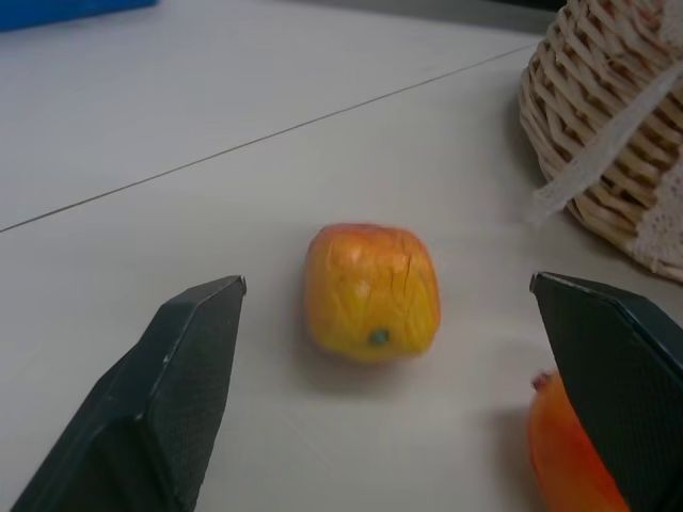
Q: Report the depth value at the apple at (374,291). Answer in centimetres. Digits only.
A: 14.0
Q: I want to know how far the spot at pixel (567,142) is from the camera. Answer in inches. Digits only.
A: 8.2
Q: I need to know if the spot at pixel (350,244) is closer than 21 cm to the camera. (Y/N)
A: Y.
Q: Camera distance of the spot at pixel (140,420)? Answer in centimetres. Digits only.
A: 5.5
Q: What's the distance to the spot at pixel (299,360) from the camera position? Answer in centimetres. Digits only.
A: 15.7
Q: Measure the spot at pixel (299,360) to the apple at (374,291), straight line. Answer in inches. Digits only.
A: 1.6
